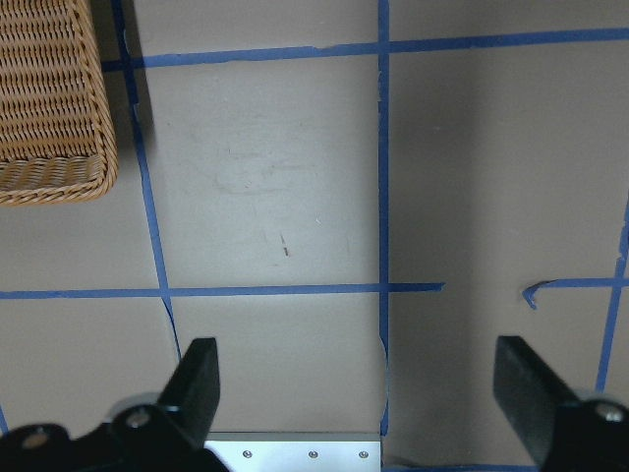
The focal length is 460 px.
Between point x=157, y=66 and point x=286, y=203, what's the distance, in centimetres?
Approximately 17.7 cm.
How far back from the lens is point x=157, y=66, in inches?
Around 16.9 in.
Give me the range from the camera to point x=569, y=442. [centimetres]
Point x=569, y=442 sits about 9.5 cm away.
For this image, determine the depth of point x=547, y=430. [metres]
Point x=547, y=430 sits about 0.105 m away.
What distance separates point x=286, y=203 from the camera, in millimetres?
Roughly 460 mm.
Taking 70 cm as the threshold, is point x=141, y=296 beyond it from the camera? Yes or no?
no
